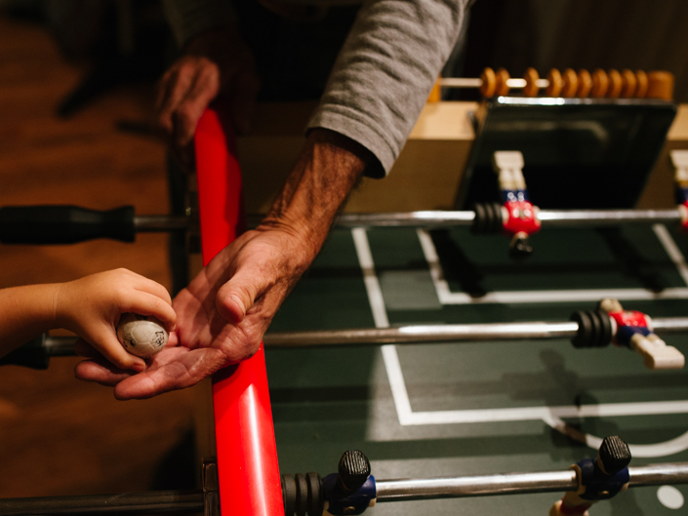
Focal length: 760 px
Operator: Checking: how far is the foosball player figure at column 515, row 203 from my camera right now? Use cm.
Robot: 69.8
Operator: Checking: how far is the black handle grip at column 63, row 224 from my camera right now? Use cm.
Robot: 64.9
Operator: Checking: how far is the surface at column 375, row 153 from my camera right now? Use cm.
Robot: 60.4
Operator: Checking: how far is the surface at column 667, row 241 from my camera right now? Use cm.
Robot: 79.1
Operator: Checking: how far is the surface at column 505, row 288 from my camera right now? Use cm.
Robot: 74.4
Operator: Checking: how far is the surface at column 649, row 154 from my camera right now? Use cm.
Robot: 75.4
